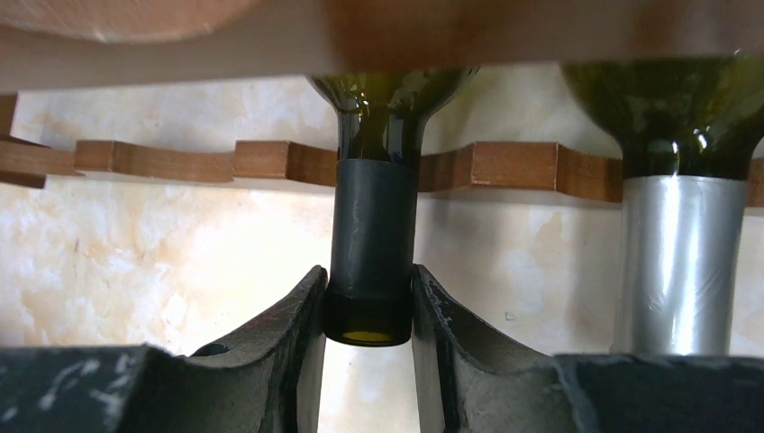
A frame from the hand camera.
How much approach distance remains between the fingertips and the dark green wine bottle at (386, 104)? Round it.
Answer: The forward distance from the fingertips along the approach axis to the dark green wine bottle at (386, 104) is 0.03 metres.
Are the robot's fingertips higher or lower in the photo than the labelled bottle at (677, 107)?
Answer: In the photo, the robot's fingertips appear lower than the labelled bottle at (677, 107).
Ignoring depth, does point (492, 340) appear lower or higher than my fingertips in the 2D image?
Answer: Point (492, 340) is lower in the 2D image.
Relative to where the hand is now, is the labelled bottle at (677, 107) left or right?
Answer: Relative to my fingers, the labelled bottle at (677, 107) is on my right.
